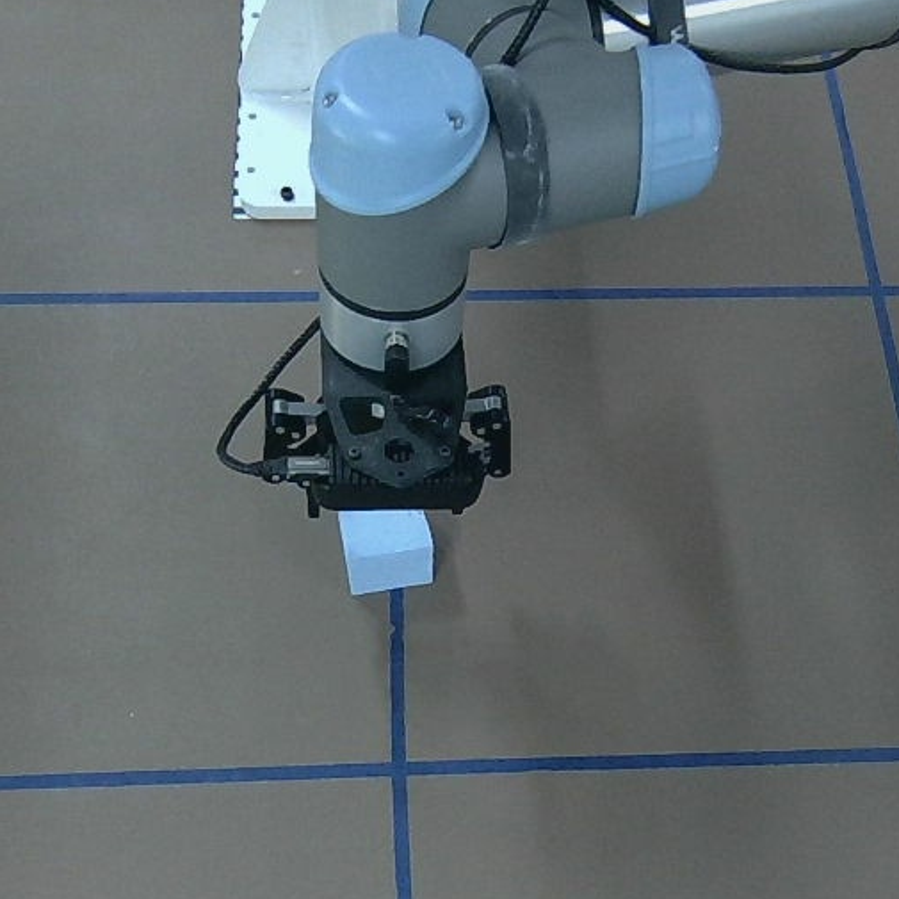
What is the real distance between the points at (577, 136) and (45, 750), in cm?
52.8
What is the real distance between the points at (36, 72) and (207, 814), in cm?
69.1
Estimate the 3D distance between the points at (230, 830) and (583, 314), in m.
0.50
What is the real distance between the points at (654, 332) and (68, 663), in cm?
52.0
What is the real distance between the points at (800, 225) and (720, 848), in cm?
55.1
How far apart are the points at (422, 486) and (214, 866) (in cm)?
32.7
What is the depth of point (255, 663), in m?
0.86
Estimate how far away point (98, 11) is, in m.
1.11
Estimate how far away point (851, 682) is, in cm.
87.7
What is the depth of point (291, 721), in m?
0.84
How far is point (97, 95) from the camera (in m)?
1.07
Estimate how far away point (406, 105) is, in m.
0.51
